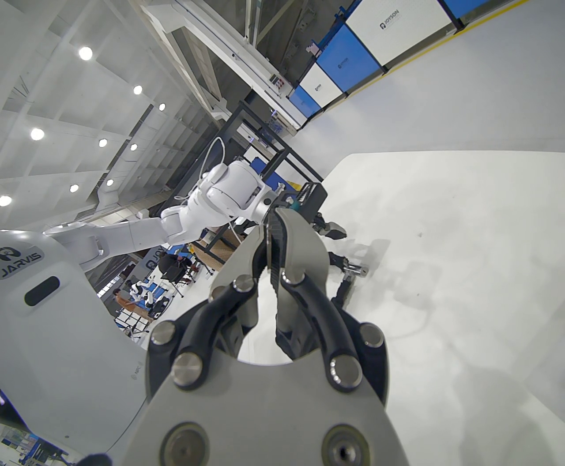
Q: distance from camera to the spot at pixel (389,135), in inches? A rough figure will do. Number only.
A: 85
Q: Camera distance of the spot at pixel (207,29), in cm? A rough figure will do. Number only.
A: 394
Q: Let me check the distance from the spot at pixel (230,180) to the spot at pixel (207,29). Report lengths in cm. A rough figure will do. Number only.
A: 531
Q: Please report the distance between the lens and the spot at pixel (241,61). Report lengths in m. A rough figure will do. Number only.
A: 4.44
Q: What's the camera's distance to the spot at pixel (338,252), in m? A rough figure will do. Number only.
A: 0.48
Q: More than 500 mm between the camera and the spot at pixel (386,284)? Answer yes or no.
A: no
